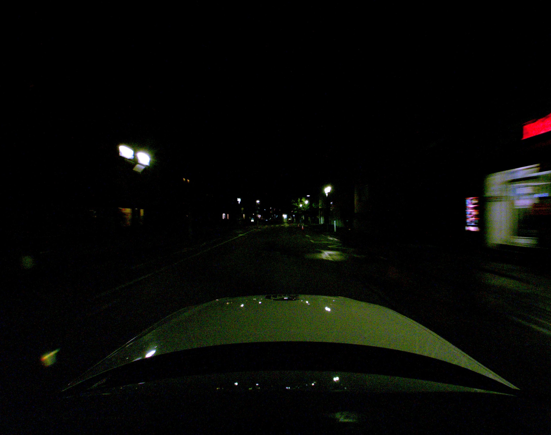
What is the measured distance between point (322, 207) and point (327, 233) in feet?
57.8

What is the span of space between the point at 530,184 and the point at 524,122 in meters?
7.50

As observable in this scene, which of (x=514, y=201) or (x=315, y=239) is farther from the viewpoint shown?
(x=315, y=239)

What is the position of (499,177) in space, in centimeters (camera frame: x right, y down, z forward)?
(772, -135, 721)

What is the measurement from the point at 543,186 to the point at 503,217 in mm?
1608

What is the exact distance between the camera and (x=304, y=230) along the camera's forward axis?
76.6 ft

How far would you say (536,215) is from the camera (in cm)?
590

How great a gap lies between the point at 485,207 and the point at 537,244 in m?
1.84

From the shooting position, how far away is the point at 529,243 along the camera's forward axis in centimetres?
606

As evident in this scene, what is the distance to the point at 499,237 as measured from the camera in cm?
720

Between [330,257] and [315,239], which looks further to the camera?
[315,239]

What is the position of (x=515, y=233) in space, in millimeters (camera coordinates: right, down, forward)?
(8647, 616, 7553)

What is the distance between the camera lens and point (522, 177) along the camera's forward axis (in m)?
6.71

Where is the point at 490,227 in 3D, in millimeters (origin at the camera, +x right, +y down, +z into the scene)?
(7402, 390, 7213)

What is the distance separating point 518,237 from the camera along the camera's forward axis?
710cm

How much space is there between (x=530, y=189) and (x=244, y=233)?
18.9 metres

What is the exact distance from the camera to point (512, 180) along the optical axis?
6.94 meters

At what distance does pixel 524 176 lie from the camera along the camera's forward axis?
7217 millimetres

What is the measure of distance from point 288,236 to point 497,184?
12124mm

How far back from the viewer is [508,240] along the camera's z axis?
7.30m
